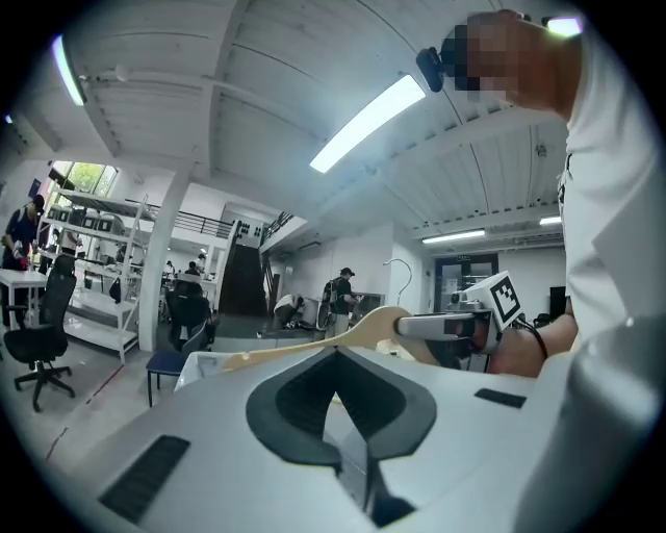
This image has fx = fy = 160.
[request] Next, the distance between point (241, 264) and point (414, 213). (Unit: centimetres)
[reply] Around 598 cm
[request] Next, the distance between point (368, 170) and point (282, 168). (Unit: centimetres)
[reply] Around 130 cm
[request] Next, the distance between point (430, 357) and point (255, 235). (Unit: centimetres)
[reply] Around 1029 cm
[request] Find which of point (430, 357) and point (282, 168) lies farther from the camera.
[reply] Point (282, 168)
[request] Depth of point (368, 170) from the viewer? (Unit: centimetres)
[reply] Around 147 cm
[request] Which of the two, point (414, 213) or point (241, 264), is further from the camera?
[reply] Point (241, 264)
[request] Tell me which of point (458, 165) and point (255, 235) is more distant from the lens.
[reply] Point (255, 235)
